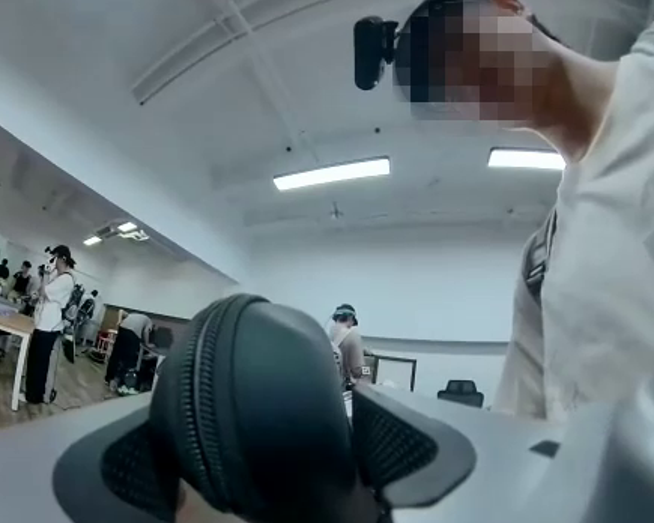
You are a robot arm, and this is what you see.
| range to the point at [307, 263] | 11.7ft |
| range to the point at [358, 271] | 10.9ft |
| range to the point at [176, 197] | 7.7ft |
